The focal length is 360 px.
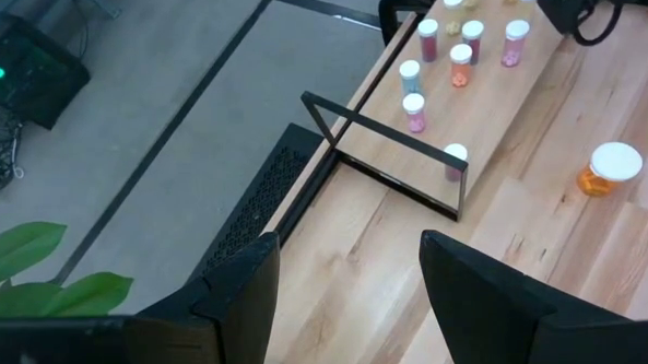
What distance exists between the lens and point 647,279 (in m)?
0.40

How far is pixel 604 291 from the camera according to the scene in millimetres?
407

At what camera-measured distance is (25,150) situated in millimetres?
2245

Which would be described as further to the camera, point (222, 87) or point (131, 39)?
point (131, 39)

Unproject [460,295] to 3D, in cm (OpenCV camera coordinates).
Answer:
(3.2, 2.7, 8.2)

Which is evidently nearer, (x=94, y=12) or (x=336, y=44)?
(x=336, y=44)

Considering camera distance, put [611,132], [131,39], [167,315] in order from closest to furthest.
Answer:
[167,315] < [611,132] < [131,39]

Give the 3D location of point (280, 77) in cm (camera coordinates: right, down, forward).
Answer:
(-22.5, -53.7, 181.5)

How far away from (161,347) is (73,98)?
285.5 cm

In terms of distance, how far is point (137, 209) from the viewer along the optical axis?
5.806 ft

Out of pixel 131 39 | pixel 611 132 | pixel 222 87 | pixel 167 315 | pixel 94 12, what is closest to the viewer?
pixel 167 315

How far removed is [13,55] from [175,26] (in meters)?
0.92

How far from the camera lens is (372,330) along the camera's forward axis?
465 mm

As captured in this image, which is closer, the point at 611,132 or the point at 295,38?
the point at 611,132

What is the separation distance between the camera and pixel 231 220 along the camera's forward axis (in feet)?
3.00

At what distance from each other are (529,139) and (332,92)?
49.61 inches

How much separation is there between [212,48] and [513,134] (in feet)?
6.40

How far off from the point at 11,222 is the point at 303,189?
7.682 feet

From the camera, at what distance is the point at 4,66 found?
78.84 inches

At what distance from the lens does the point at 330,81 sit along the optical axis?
1.71 metres

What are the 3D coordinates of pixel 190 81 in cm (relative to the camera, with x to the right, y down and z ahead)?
(-76.6, -57.6, 201.7)

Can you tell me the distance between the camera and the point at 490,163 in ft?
1.65

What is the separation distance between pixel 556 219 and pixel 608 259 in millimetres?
68
